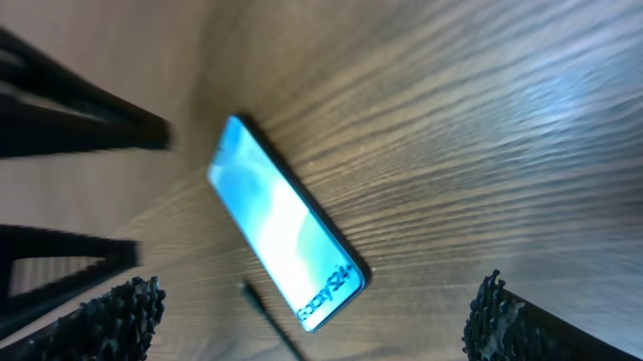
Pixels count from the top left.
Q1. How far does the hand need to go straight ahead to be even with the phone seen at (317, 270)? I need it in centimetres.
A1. Roughly 10 centimetres.

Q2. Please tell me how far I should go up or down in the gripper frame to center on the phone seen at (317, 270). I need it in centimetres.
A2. 7 centimetres down.

